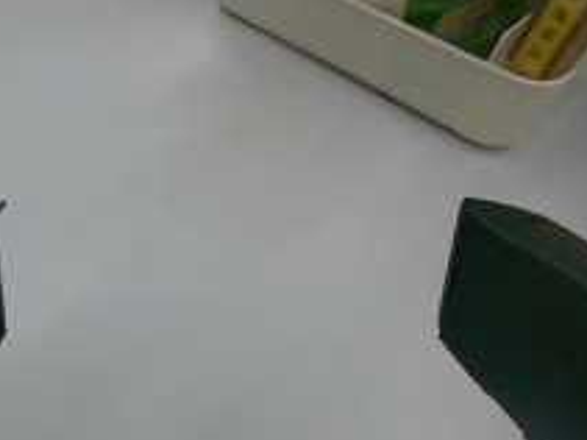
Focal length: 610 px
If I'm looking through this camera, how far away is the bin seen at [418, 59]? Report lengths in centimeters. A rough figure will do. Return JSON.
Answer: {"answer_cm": 35}
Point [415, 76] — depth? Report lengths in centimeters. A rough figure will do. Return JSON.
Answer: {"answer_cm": 35}
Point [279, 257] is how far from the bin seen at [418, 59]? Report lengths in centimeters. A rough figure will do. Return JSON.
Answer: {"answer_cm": 14}
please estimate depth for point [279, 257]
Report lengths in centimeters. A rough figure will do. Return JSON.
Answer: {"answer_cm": 28}
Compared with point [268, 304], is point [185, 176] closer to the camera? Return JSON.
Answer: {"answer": false}
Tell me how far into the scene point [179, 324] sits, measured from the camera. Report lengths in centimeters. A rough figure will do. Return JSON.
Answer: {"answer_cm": 24}
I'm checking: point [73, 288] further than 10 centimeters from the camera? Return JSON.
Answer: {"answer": true}
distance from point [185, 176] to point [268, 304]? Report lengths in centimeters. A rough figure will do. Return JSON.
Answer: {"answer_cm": 8}
